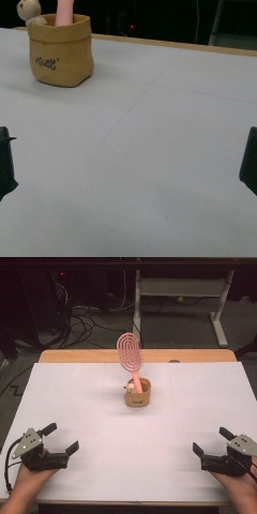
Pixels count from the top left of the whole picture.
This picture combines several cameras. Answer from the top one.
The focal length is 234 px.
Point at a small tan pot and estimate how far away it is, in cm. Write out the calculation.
Location: (61, 49)
Edge pixels: (30, 53), (90, 48)
Apparent size = √((90 - 30)² + (53 - 48)²) = 60 px
True size ≈ 7.6 cm
Depth = focal length · true size / apparent size = 234 · 7.6 / 60 = 29.6 cm
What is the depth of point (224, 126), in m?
0.22
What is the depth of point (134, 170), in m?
0.18
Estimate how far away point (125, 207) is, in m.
0.15
